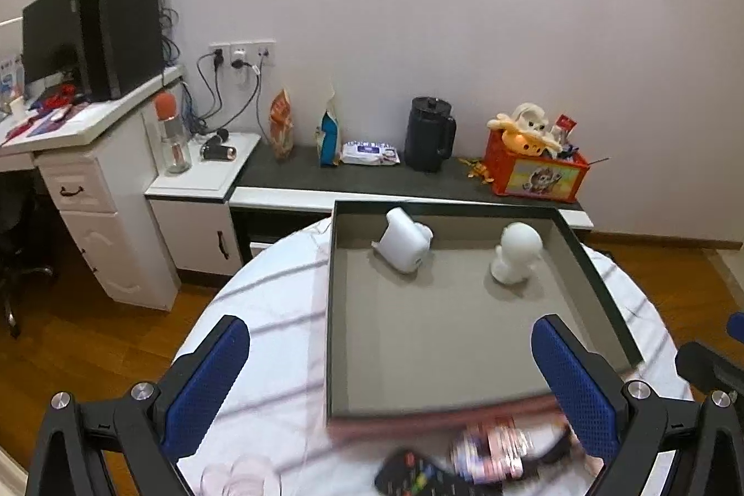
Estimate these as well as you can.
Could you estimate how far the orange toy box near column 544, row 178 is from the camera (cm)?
104.0cm, roughly.
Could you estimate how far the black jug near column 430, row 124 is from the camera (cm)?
102.0cm, roughly.
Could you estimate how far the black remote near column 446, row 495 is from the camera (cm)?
18.4cm, roughly.
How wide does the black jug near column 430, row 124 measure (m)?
That'd be about 0.155m.
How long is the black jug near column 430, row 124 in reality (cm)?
Roughly 24.7cm.
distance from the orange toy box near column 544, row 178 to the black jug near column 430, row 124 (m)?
0.419m
